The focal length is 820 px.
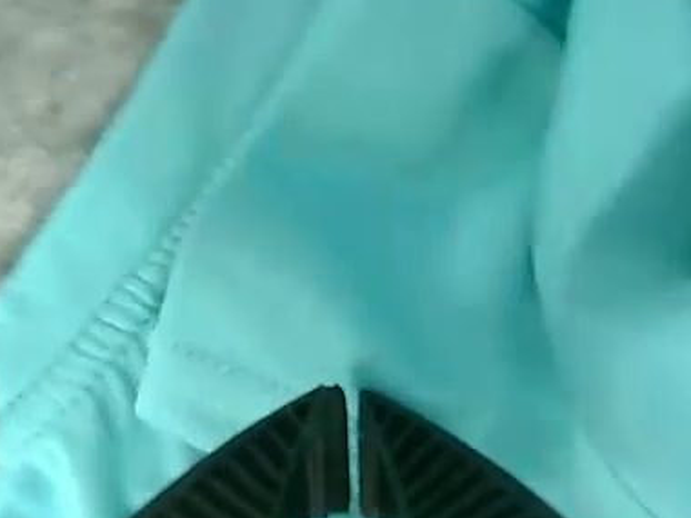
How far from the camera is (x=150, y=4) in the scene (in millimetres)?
144

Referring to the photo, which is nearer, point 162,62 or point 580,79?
point 580,79

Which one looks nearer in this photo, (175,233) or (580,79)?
(580,79)

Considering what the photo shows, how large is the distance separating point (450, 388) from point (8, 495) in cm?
9.1

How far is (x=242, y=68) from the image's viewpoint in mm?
134

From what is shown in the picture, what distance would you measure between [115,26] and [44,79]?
1.6cm

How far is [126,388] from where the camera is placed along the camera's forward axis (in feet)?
0.497

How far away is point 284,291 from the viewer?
0.440ft

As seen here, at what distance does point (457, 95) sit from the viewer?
0.129 metres

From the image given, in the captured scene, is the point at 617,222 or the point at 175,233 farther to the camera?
the point at 175,233

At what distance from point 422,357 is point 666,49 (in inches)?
2.31

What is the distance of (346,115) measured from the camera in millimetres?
130

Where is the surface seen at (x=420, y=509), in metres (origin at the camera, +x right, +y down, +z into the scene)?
(0.010, 0.032, 0.103)

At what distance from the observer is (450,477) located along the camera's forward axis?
10.8 cm

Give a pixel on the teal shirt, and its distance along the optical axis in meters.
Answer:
(419,168), 0.132 meters

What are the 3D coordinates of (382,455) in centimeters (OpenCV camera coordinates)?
(0.5, 2.8, 11.6)

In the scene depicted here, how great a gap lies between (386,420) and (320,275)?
0.026 m

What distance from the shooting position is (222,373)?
140 millimetres
